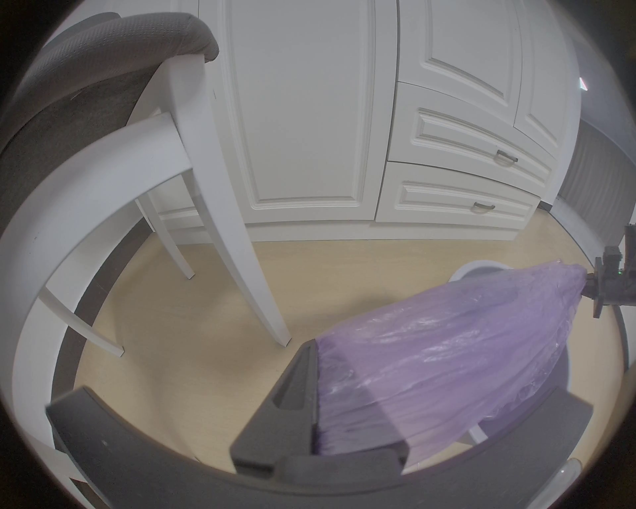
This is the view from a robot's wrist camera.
Relative to the camera, the point at <341, 259> sits at a depth of 505 millimeters.
Of the two, the point at <355, 116> and the point at <282, 292>, the one nearest the camera is the point at <355, 116>.
The distance between the lens and the point at <338, 102> is 279 millimeters.
